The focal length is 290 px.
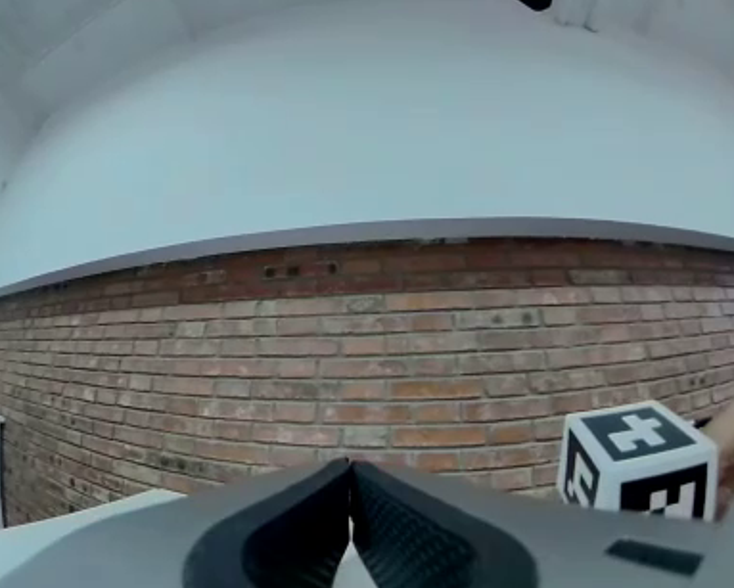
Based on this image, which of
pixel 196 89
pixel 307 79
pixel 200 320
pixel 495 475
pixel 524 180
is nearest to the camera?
pixel 495 475

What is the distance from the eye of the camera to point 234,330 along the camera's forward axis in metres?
0.802

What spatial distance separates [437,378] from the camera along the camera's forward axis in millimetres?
711

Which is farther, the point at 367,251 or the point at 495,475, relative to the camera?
the point at 367,251

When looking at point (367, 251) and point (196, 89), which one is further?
point (196, 89)

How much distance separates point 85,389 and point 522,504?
137.0 centimetres

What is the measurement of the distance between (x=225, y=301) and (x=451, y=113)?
94.0 centimetres

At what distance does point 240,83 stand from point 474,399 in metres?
1.482

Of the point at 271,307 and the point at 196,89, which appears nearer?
the point at 271,307

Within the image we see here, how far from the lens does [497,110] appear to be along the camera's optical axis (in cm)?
85.6

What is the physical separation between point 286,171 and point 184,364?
0.673 m

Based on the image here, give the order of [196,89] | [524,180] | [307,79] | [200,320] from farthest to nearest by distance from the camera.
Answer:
1. [196,89]
2. [307,79]
3. [200,320]
4. [524,180]

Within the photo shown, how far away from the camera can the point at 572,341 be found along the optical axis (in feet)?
2.352

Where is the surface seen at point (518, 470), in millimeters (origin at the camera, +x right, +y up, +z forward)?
(389, -436, 612)

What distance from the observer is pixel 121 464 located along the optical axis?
682 mm

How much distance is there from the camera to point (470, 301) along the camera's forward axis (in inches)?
30.63

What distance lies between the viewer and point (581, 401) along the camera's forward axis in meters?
0.658

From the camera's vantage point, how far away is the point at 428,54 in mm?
1004

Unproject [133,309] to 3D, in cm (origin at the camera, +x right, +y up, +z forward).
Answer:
(-85.5, -4.3, 87.3)

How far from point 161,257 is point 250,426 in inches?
24.46

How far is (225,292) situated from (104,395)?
626 mm

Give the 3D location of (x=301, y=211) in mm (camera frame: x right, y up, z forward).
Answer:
(-174, 226, 761)

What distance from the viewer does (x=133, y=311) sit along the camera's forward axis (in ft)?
2.855
